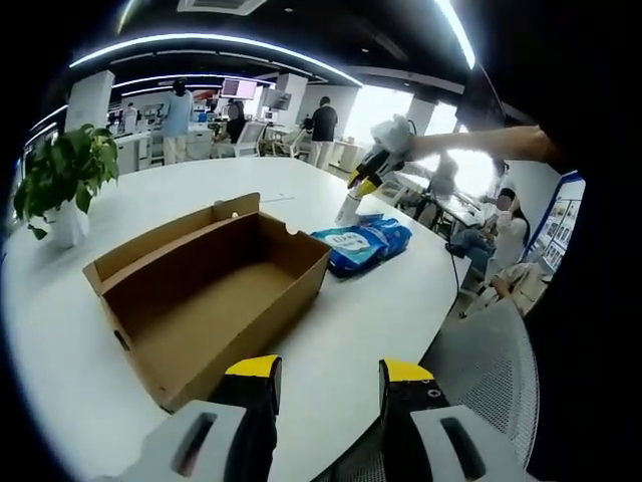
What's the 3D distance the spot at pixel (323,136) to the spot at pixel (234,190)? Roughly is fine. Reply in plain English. Roughly 2877 mm.
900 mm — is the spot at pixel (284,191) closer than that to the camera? Yes
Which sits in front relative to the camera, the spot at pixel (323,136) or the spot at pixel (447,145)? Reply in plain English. Looks like the spot at pixel (447,145).
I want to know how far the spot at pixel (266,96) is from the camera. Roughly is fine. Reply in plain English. 2518 mm or so.
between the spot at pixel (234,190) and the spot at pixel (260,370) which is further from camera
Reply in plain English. The spot at pixel (234,190), by depth.
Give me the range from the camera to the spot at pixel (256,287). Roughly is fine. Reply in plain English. The spot at pixel (256,287) sits about 325 mm away.
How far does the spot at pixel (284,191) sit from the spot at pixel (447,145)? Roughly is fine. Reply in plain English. About 538 mm apart.
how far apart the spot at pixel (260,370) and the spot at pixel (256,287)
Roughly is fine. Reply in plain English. Just about 257 mm.
